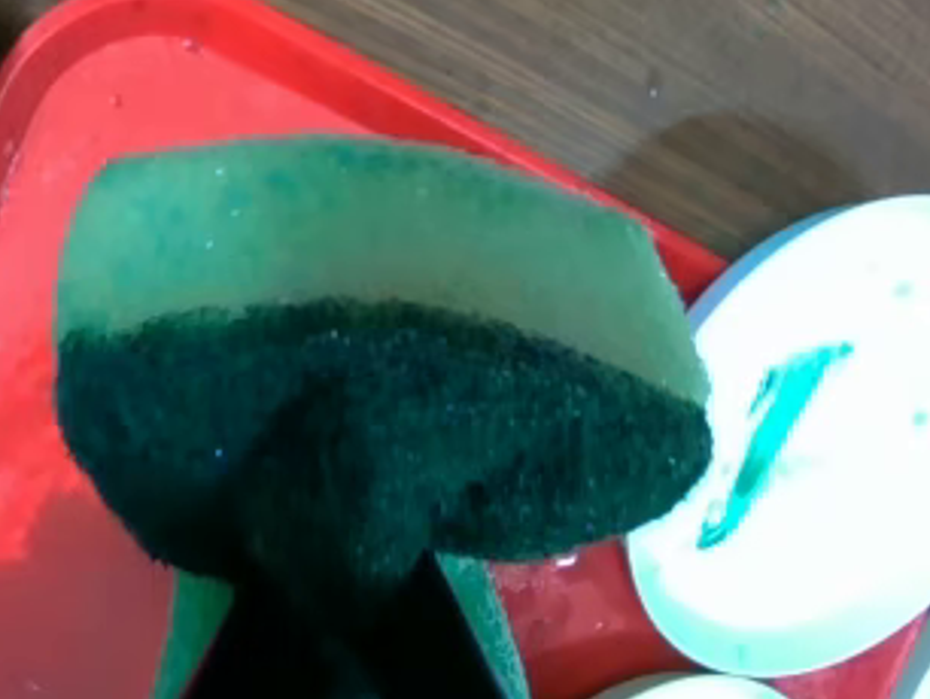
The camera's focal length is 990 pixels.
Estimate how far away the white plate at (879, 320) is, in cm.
36.8
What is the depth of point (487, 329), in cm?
7.4
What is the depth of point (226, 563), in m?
0.09
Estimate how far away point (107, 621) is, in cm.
27.9
